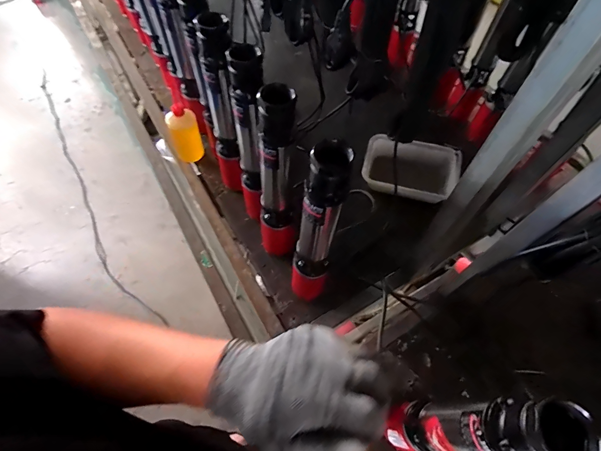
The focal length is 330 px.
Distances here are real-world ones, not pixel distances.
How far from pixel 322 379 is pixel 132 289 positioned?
1.545 m

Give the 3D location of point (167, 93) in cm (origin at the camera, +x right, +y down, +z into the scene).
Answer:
(-43.9, -43.6, 109.4)

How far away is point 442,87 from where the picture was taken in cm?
103.8

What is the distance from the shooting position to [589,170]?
15.34 inches

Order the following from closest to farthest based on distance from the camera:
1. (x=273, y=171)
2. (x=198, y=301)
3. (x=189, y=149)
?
1. (x=273, y=171)
2. (x=189, y=149)
3. (x=198, y=301)

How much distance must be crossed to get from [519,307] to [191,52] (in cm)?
94.8

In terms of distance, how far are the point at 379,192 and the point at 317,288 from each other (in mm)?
316

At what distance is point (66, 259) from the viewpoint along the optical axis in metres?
1.645

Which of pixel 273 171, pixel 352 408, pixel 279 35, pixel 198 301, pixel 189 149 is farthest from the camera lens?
pixel 198 301

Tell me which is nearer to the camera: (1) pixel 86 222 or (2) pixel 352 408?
(2) pixel 352 408

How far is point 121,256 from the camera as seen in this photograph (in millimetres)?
1689

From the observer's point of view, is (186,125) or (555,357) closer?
(555,357)

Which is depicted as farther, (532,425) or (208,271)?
(208,271)

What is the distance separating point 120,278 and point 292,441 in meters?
1.579

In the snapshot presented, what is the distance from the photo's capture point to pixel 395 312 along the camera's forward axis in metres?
0.752

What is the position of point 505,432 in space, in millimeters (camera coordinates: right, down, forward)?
(195, 197, 317)

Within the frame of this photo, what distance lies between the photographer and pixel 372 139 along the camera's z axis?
959mm

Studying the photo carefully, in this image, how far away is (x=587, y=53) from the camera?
0.313 meters

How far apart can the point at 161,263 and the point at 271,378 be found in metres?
1.514

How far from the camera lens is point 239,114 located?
23.66 inches

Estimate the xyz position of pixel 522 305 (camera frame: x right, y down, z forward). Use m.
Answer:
(0.524, 0.189, 0.786)

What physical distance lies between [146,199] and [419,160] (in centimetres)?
150.6

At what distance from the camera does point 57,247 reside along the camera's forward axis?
1.679m
